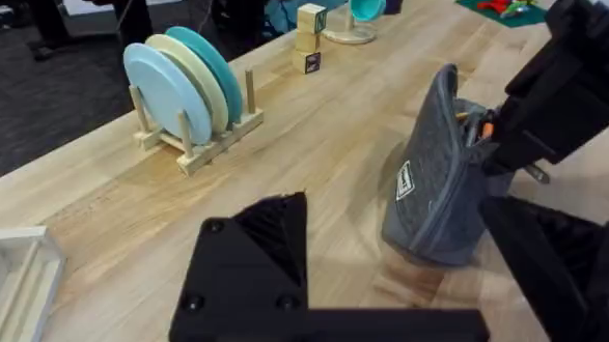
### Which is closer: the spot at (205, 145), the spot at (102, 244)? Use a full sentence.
For the spot at (205, 145) versus the spot at (102, 244), closer to the camera is the spot at (102, 244).

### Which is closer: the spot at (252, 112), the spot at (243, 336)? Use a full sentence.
Of the spot at (252, 112) and the spot at (243, 336), the shallower in depth is the spot at (243, 336).

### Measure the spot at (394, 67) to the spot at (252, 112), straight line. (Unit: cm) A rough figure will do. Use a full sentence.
The vector from the spot at (394, 67) to the spot at (252, 112) has a length of 27 centimetres.

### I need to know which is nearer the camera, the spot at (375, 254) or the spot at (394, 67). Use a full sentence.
Of the spot at (394, 67) and the spot at (375, 254), the one nearer the lens is the spot at (375, 254).

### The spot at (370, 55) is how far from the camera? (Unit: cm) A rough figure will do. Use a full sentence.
The estimated depth of the spot at (370, 55) from the camera is 63 centimetres.

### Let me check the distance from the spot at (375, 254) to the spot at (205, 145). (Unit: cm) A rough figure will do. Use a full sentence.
From the spot at (375, 254) to the spot at (205, 145) it is 21 centimetres.

